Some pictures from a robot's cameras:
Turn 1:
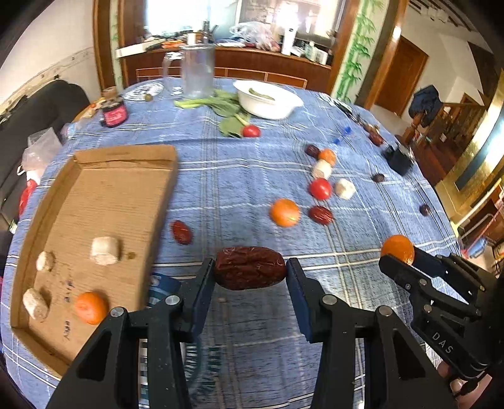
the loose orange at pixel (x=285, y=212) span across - 36 mm
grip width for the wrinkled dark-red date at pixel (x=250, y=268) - 25 mm
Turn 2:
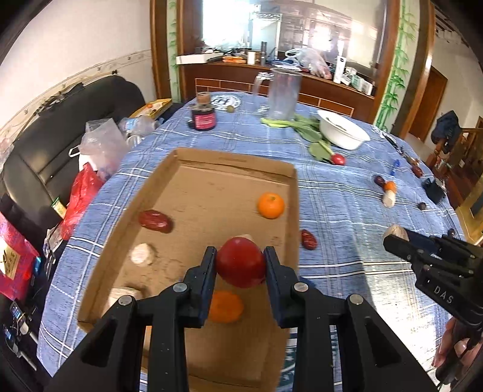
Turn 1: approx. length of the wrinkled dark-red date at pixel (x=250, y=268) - 41 mm
